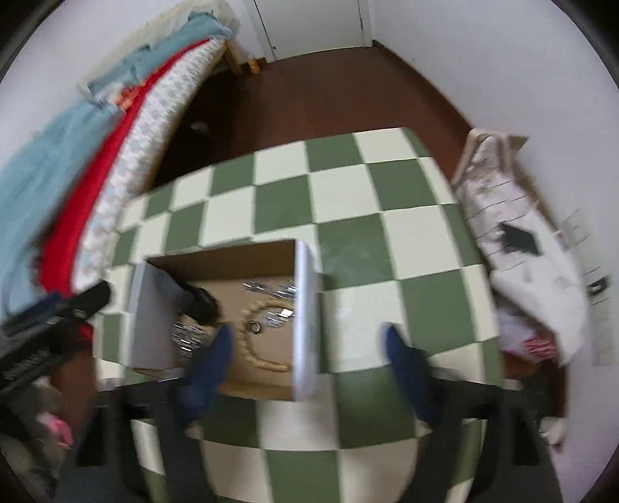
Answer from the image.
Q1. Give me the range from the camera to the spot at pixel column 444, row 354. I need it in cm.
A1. Looks like 18.8 cm.

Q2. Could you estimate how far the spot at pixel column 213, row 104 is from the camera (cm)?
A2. Estimated at 134.7 cm.

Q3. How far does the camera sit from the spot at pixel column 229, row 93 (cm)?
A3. 137.1 cm.

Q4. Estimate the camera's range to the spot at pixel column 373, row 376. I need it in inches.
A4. I'd estimate 7.7 in.

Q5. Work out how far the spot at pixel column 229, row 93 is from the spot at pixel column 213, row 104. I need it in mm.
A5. roughly 150 mm

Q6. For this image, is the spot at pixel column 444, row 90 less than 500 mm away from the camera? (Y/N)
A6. N.

